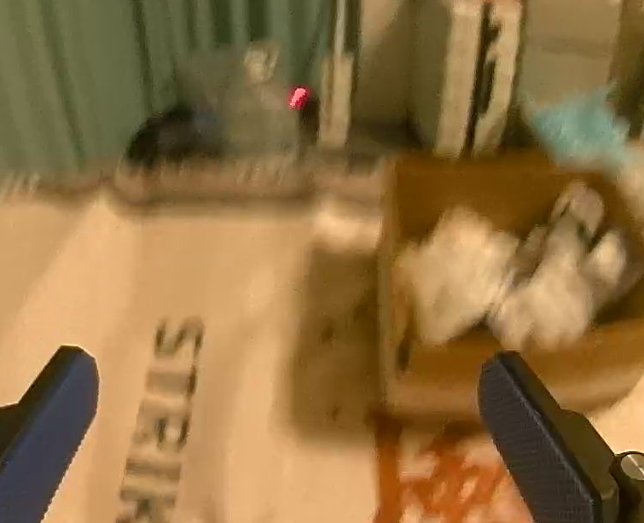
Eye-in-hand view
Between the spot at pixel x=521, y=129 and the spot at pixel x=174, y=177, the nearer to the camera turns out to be the spot at pixel x=174, y=177.
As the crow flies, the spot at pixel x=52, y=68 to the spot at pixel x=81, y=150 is 30 centimetres.
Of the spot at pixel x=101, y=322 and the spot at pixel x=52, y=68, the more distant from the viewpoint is the spot at pixel x=52, y=68.
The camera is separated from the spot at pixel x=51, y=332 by 39 centimetres.
